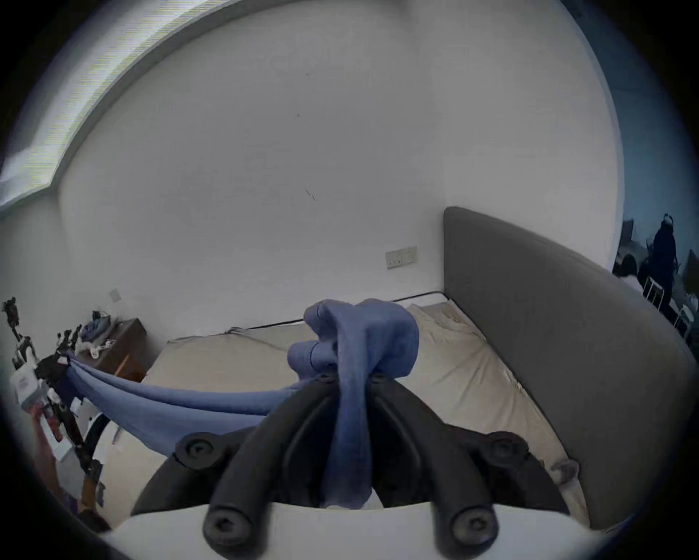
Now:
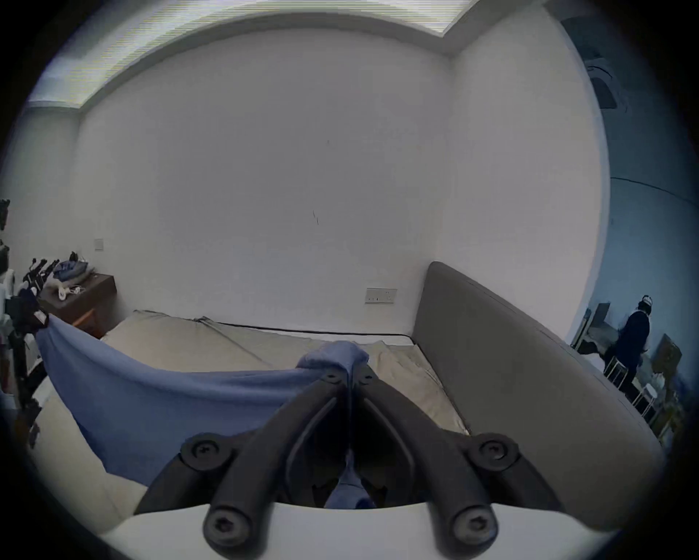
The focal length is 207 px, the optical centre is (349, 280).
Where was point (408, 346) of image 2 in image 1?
[442, 303]
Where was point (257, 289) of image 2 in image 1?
[276, 285]
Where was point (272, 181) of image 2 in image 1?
[255, 174]
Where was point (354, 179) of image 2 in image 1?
[338, 145]
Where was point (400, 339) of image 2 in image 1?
[433, 298]
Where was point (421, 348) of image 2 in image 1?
[456, 302]
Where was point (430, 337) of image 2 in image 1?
[463, 289]
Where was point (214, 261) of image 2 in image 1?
[225, 271]
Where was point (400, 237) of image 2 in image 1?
[405, 191]
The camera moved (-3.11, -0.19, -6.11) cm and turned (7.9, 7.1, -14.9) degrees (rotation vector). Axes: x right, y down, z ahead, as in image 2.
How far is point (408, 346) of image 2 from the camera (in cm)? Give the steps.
Same point in image 1: (442, 303)
Lens distortion: small
With the camera's turn undone = (442, 303) rotated by (-7.9, -7.1, 14.9) degrees = (403, 350)
Disparity in x = 403 - 408 = -5 px, too small to triangulate
Estimated depth ≈ 114.4 cm
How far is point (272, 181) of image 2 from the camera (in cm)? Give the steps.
Same point in image 1: (255, 174)
Lens distortion: too large to triangulate
Estimated depth ≈ 87.9 cm
